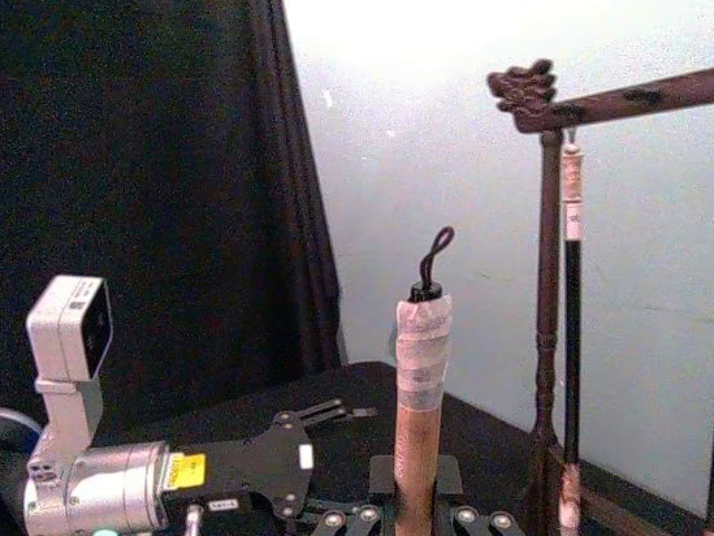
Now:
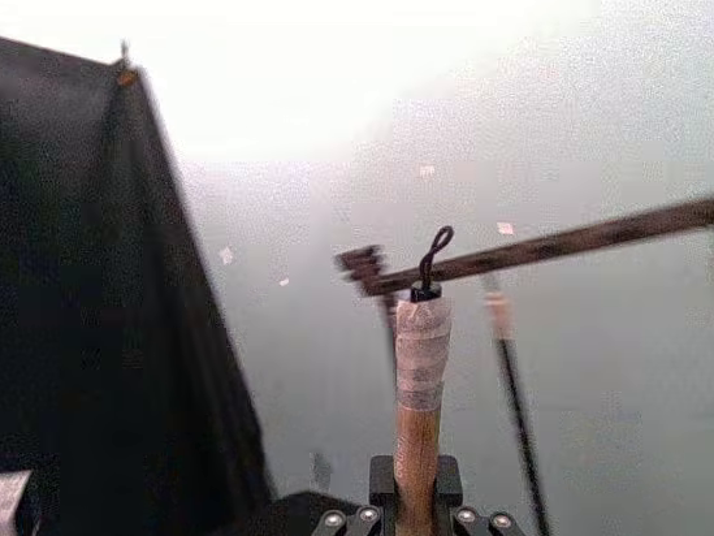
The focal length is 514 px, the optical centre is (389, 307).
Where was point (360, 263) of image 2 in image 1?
[523, 85]
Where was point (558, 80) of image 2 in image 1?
out of view
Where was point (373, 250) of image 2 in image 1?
[546, 66]
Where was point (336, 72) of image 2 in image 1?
out of view
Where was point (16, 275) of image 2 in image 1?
[111, 90]
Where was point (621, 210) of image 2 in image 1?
out of view
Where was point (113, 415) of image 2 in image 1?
[198, 253]
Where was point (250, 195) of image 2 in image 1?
[364, 24]
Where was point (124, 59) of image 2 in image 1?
out of view
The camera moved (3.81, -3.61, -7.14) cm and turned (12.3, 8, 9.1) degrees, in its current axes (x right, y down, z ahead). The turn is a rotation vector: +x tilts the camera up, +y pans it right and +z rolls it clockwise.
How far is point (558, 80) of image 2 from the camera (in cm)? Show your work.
Match in image 1: out of view, so can't triangulate
Depth ≈ 42.6 cm
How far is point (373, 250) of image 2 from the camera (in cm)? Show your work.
Match in image 1: (546, 66)
Lens distortion: small
With the camera's turn undone = (546, 66) rotated by (-12.3, -8, -9.1) degrees = (434, 180)
Shift in y = 180 − 250 = -70 px
Pixels from centre = 180 − 307 = -127 px
Depth = (focal length × move down − pixels from centre × move ahead) / shift = (514 × (-3.61) − (-127) × (-7.14)) / (-70) = (-1855.54 − 906.78) / (-70) = -2762.32 / (-70) = 39.5 cm
